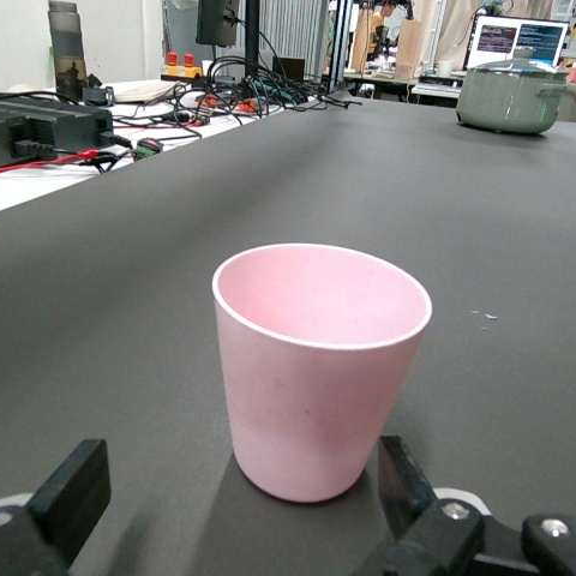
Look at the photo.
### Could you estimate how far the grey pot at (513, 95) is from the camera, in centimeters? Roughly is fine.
111 cm

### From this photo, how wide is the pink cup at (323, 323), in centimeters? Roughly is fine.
7 cm

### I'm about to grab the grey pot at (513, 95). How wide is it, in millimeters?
223 mm

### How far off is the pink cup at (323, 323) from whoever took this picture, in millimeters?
203 mm

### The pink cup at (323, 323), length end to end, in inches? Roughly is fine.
4 in

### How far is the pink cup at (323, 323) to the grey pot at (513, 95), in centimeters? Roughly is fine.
116 cm

